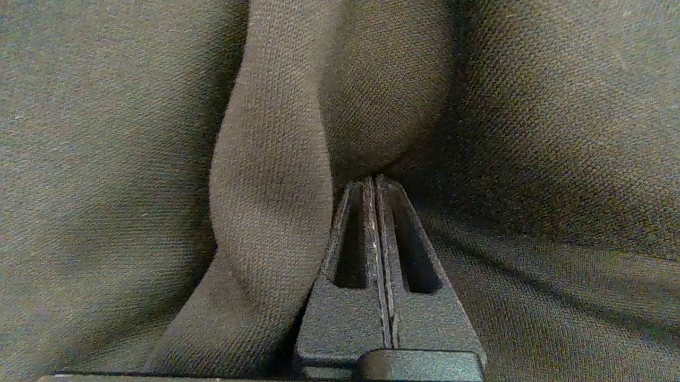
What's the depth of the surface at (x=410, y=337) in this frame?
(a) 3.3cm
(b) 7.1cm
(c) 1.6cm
(b) 7.1cm
